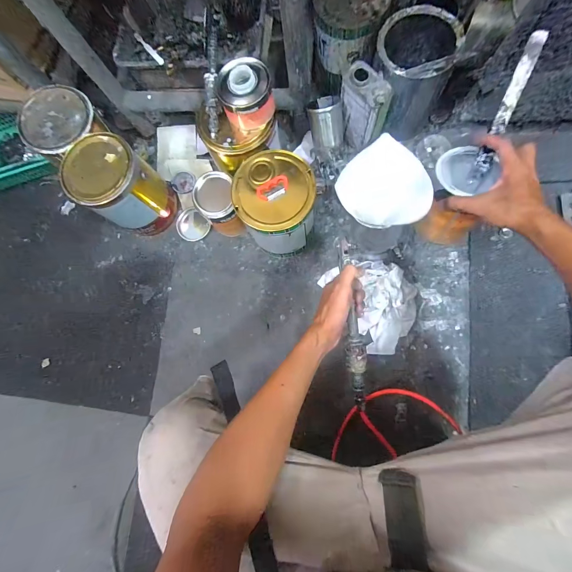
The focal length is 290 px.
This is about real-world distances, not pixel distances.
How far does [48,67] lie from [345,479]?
3.411 ft

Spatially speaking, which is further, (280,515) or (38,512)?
(38,512)

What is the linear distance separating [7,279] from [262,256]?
691 millimetres

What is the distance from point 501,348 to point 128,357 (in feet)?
2.909

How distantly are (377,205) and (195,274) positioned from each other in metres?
0.514

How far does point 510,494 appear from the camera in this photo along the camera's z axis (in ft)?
1.019

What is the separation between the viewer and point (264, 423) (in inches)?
12.72

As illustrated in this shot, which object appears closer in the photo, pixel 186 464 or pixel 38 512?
pixel 186 464

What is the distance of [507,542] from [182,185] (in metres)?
0.881

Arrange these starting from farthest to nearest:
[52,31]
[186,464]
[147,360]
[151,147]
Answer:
[151,147] → [147,360] → [52,31] → [186,464]

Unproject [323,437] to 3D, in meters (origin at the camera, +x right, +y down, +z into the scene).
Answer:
(0.084, 0.341, 0.659)

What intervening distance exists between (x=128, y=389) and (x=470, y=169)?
865mm

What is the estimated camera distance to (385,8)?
1.930 feet

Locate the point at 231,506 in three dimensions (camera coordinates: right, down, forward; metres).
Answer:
(-0.050, 0.200, 0.266)

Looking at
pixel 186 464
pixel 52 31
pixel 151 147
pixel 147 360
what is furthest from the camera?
pixel 151 147

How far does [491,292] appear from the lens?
672 mm

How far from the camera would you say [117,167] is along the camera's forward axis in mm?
595

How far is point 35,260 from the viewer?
0.789 metres

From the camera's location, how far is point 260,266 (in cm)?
73.7

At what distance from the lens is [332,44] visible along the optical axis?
638 millimetres

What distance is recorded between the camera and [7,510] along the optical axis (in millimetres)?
790

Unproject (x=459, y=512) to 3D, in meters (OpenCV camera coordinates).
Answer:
(0.190, 0.249, 0.321)
